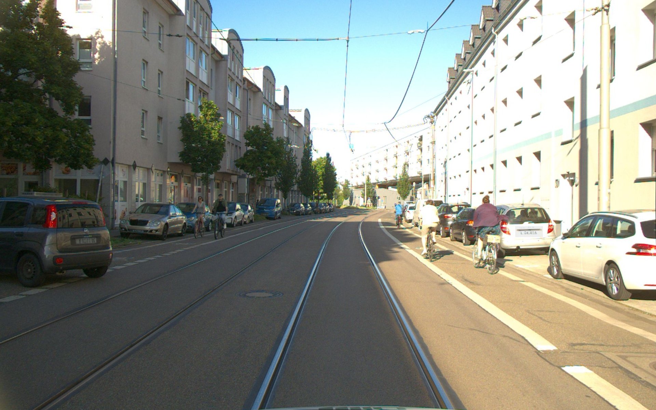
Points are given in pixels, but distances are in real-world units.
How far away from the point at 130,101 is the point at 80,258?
2147 cm

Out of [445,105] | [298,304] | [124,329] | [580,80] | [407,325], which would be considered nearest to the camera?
[124,329]

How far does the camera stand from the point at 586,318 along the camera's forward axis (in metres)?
7.95

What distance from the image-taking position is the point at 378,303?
8379 millimetres

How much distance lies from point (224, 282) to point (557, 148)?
1633 cm

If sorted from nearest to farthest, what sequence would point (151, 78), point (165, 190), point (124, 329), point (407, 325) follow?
point (124, 329)
point (407, 325)
point (151, 78)
point (165, 190)

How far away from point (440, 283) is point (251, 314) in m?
4.62

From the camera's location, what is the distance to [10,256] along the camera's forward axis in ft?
31.7

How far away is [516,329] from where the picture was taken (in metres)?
6.85

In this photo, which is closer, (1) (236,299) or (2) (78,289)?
(1) (236,299)

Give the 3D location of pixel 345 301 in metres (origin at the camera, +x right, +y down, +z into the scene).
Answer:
(0.20, 1.50, 8.69)

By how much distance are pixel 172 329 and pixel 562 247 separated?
8695mm

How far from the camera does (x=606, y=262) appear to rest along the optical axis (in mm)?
9880

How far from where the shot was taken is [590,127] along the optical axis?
18927 millimetres

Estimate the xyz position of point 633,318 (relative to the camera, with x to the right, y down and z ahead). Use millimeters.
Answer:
(4425, 1640, 8139)

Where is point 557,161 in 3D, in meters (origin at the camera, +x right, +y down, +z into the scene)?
(8.93, -1.52, 22.03)

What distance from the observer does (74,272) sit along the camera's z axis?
9.58m

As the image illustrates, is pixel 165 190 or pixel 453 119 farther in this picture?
pixel 453 119

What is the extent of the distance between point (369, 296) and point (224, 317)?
110 inches

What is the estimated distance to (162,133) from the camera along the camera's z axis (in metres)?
34.1

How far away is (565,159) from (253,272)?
47.1 feet

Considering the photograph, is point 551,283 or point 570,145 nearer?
point 551,283

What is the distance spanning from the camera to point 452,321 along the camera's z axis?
7402mm
